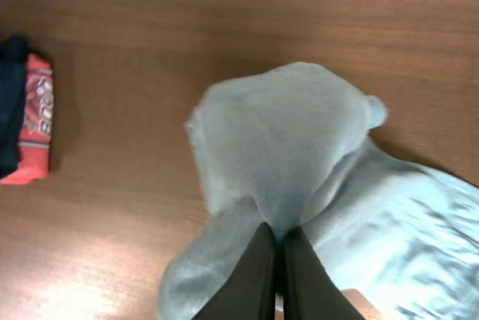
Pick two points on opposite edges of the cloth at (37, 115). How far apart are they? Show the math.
Physical size ~ 20.7 cm
Endpoints: (21, 183), (50, 65)
Apparent size = sqrt((50 - 21)**2 + (183 - 65)**2) = 122 px
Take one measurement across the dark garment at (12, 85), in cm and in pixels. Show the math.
Physical size ~ 22.6 cm
Endpoints: (12, 37), (12, 172)
Apparent size = 172 - 37 = 135 px
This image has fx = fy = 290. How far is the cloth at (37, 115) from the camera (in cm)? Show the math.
Distance = focal length * physical size / apparent size = 290 * 20.7 / 122 = 49.2 cm
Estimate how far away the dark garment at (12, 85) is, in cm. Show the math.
Distance = focal length * physical size / apparent size = 290 * 22.6 / 135 = 48.5 cm
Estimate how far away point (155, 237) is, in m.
0.461
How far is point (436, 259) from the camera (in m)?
0.359
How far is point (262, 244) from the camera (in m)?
0.088
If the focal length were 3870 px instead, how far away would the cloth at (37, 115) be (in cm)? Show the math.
Distance = focal length * physical size / apparent size = 3870 * 20.7 / 122 = 656.6 cm
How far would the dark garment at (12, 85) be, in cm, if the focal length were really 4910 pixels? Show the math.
Distance = focal length * physical size / apparent size = 4910 * 22.6 / 135 = 822.0 cm
